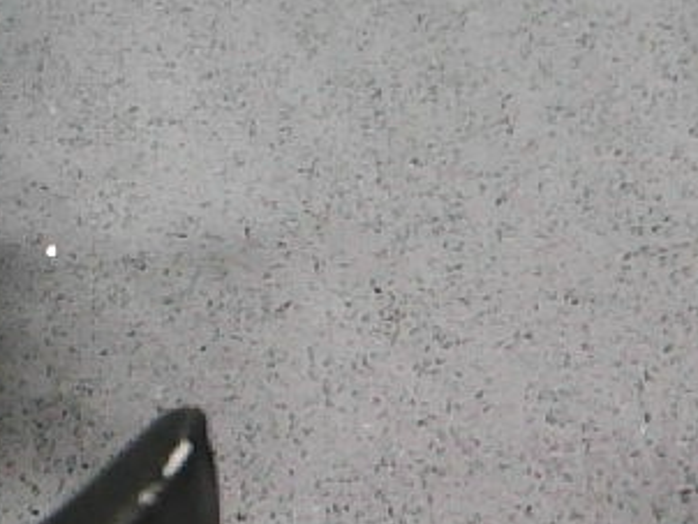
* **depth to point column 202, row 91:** 46.7 centimeters
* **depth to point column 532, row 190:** 38.9 centimeters
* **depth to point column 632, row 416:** 34.3 centimeters
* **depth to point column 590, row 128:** 39.1 centimeters
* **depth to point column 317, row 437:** 38.1 centimeters
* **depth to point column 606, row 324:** 35.9 centimeters
